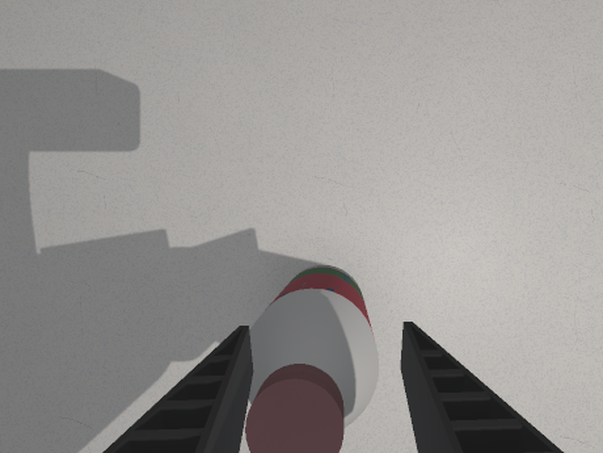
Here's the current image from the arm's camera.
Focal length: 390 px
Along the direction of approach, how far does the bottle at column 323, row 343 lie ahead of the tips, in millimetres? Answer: 29 mm
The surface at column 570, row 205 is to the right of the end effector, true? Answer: yes
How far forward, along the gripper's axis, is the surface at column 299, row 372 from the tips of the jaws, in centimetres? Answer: 0.7 cm
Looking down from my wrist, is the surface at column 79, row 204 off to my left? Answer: yes
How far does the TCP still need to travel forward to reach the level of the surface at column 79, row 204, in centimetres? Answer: 19.5 cm
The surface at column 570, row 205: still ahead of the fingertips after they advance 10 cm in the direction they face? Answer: yes
